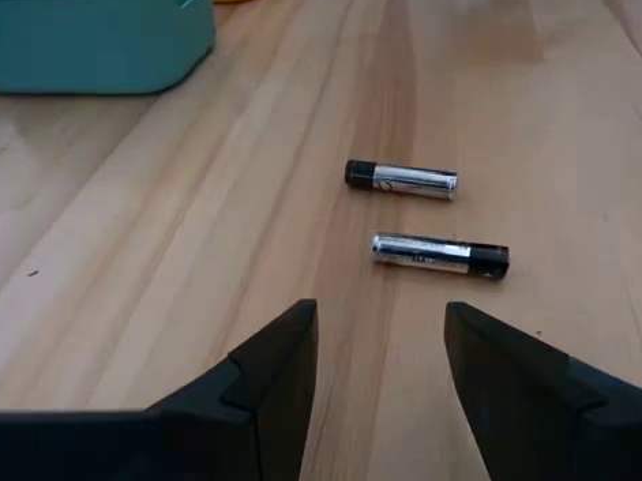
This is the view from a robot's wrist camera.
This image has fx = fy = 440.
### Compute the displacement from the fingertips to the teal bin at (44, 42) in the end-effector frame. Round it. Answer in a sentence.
For the tool tip to get to the teal bin, move it 17 cm to the left, 8 cm up and 15 cm forward.

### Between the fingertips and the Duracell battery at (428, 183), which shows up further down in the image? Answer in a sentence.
The fingertips are further down in the image.

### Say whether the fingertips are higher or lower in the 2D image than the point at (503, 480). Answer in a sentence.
In the 2D image, the fingertips appear higher than the point at (503, 480).

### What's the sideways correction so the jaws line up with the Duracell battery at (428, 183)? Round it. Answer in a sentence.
Measured left/right from the fingertips, the Duracell battery at (428, 183) sits 2 cm to the right.

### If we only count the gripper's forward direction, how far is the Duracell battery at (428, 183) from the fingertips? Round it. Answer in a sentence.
The approach depth from the fingertips to the Duracell battery at (428, 183) is about 7 cm.

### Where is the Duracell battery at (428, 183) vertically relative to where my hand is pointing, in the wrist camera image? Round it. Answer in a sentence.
The up/down move of the end effector in its own frame that lines it up with the Duracell battery at (428, 183) is 2 cm up.

